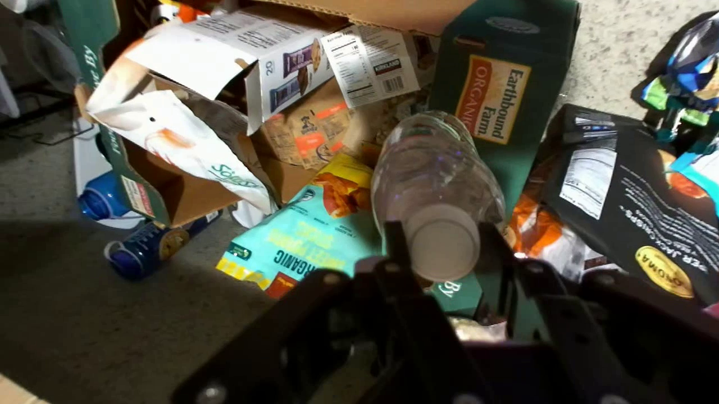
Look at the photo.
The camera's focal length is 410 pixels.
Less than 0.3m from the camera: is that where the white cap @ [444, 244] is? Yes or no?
yes
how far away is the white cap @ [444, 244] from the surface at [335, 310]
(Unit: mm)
64mm
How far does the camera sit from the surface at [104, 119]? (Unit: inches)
21.8in
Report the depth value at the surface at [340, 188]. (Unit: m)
0.719m
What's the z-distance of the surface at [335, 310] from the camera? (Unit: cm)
11.2cm
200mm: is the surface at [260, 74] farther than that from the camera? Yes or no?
yes
